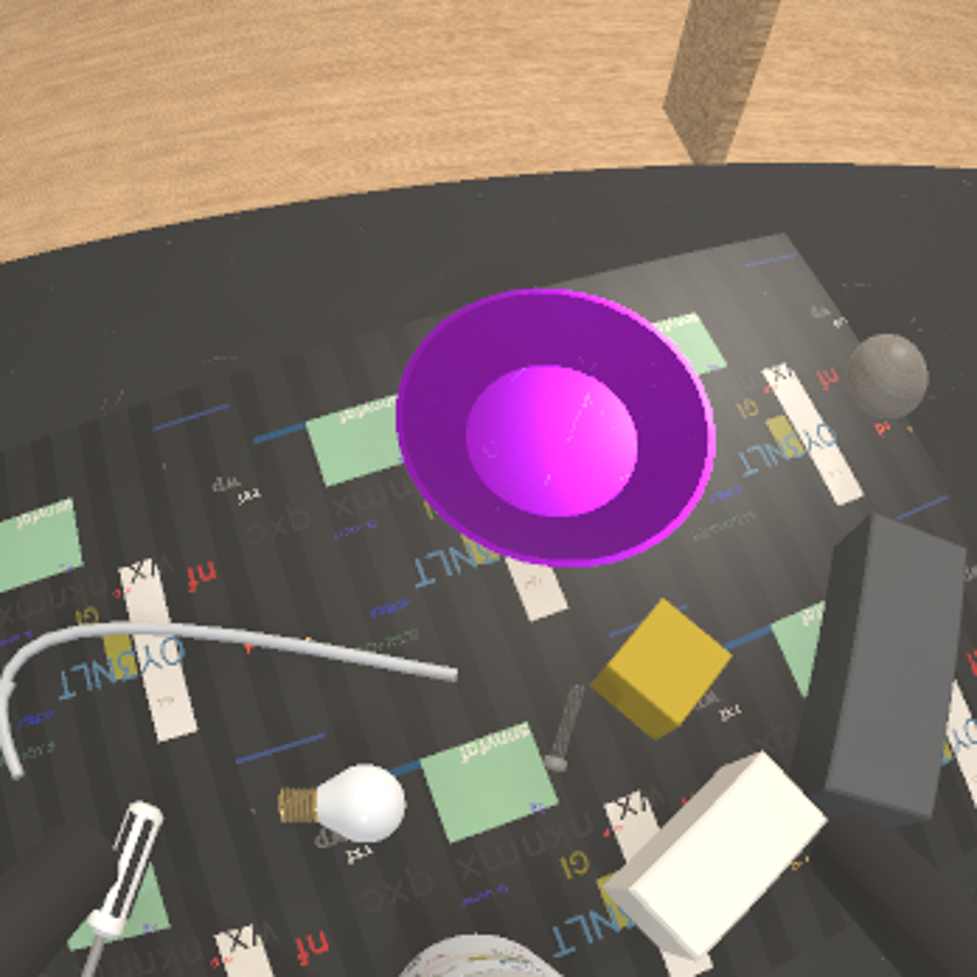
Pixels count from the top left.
The side of the gripper that the block at pixel (x=882, y=675) is on is the right.
The screwdriver at pixel (x=122, y=902) is located 24 centimeters from the end effector's fingertips.
Looking at the bulb at pixel (x=349, y=804) and the bolt at pixel (x=565, y=731), the one closer to the robot's fingers is the bulb.
The approach depth from the fingertips to the block at pixel (x=717, y=857) is about 16 centimeters.
